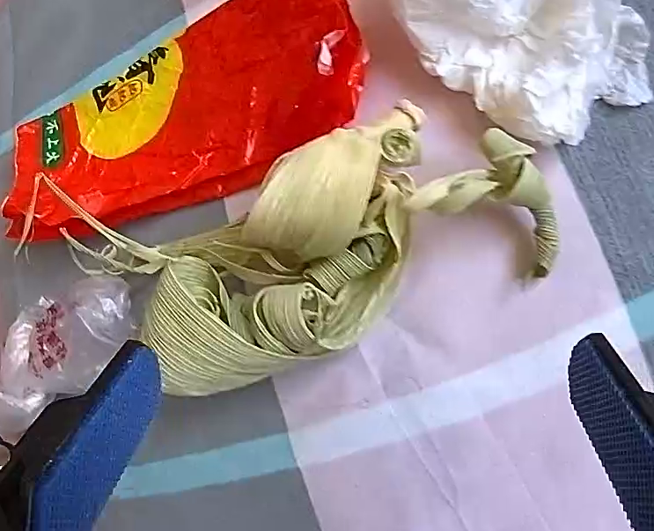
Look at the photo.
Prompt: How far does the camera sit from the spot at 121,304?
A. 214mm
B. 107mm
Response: A

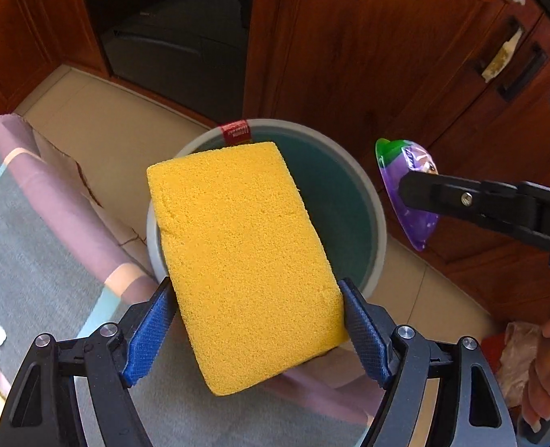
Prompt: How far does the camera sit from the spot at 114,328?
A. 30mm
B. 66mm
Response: B

